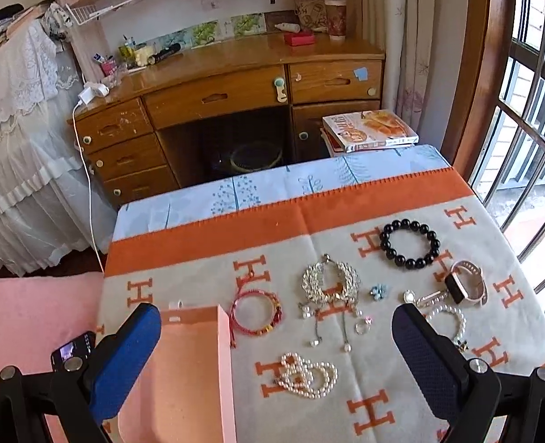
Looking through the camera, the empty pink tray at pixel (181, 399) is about 26.7 cm away.
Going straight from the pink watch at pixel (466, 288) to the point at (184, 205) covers 47.8 cm.
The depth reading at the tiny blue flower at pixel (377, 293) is 32.1 cm.
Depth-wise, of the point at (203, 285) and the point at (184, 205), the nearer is the point at (203, 285).
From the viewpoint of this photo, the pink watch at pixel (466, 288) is 30.5 cm away.
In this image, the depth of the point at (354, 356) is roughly 28.1 cm.
